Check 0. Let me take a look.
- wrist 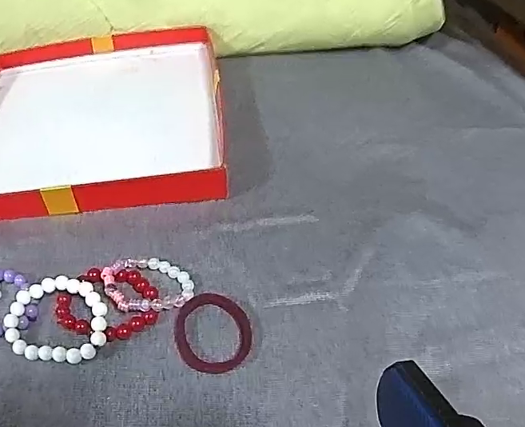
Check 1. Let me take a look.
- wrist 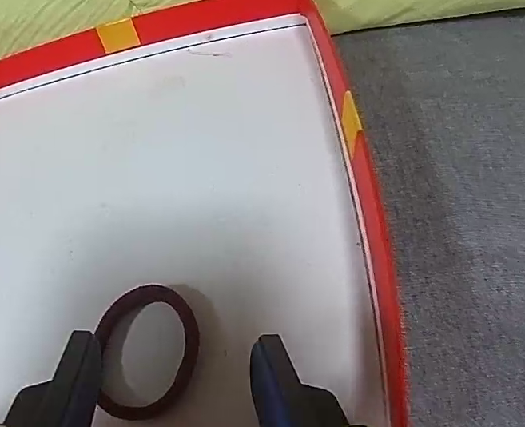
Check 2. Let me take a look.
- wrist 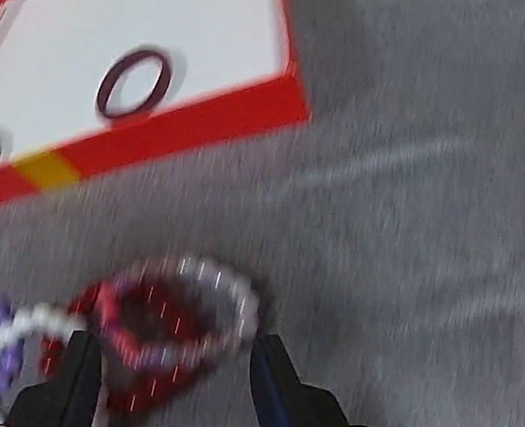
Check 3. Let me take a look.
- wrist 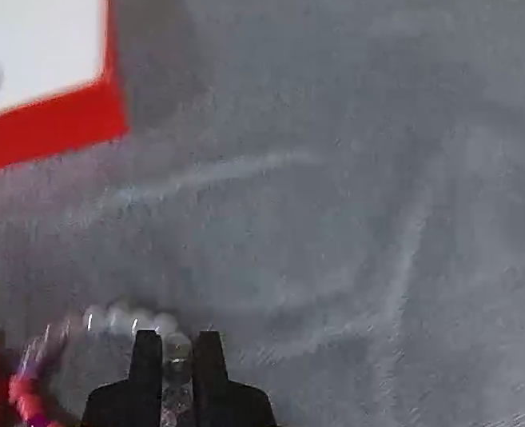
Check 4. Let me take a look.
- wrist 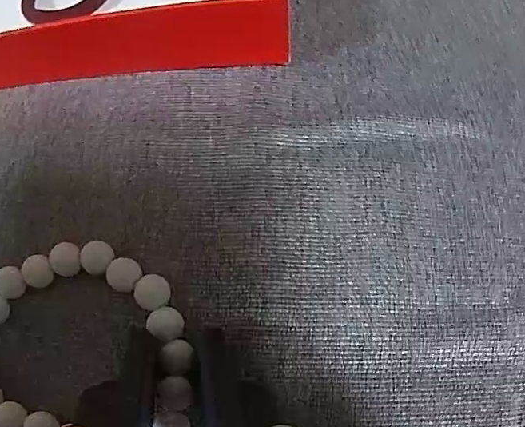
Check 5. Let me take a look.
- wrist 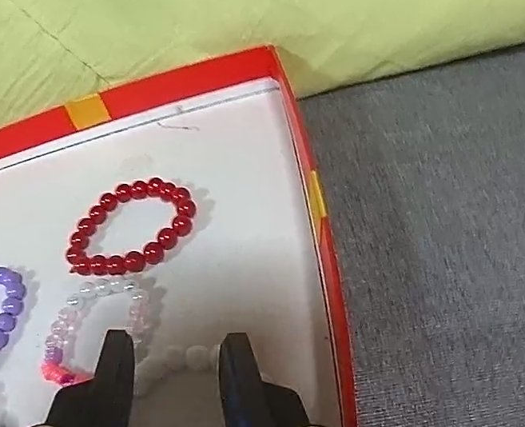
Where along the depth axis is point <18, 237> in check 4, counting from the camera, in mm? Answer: about 138 millimetres
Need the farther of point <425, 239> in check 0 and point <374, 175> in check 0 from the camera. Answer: point <374, 175> in check 0
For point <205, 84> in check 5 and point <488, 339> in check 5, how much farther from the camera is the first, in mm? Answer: about 119 millimetres
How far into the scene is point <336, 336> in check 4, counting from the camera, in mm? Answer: about 125 millimetres
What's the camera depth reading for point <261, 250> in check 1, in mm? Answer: about 199 millimetres
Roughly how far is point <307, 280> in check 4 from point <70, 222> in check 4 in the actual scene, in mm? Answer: about 72 millimetres
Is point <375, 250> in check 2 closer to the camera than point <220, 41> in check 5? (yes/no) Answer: yes
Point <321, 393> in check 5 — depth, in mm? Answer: about 164 millimetres
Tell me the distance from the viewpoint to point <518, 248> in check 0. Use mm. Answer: about 360 millimetres
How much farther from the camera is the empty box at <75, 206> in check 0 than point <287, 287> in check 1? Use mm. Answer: 172 millimetres
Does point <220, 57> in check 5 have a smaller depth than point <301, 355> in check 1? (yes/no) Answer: no
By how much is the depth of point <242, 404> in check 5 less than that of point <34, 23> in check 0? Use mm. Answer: 423 millimetres
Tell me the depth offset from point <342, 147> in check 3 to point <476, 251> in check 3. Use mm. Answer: about -29 millimetres
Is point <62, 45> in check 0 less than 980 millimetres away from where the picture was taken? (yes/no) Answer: yes
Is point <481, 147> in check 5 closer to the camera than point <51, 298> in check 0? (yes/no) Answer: yes
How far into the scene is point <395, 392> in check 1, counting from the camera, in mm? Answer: about 140 millimetres
